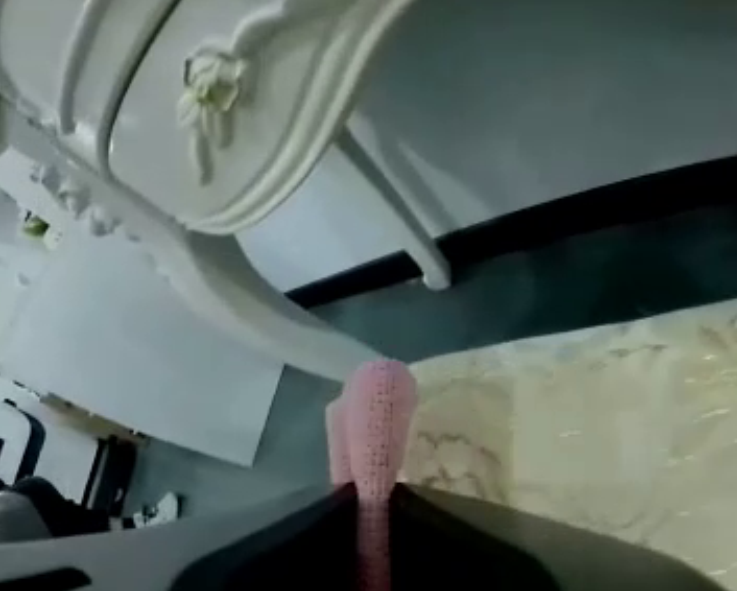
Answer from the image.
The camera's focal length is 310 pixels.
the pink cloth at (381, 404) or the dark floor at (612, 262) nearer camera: The pink cloth
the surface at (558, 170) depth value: 53.1 cm
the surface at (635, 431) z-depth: 7.6 cm
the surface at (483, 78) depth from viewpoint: 44.5 cm
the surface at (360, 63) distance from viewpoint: 11.0 cm
